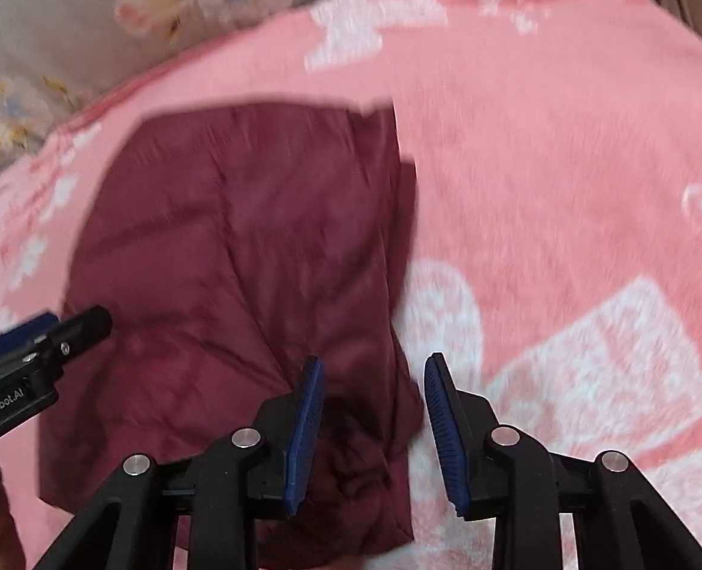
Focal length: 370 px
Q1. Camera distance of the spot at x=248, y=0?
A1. 493 millimeters

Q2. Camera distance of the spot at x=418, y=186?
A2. 252 millimeters

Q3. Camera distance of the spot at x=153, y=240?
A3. 183 millimeters

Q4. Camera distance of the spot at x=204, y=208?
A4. 179 millimeters

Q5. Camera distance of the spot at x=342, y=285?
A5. 157 millimeters

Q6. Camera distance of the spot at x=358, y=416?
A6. 148 millimeters

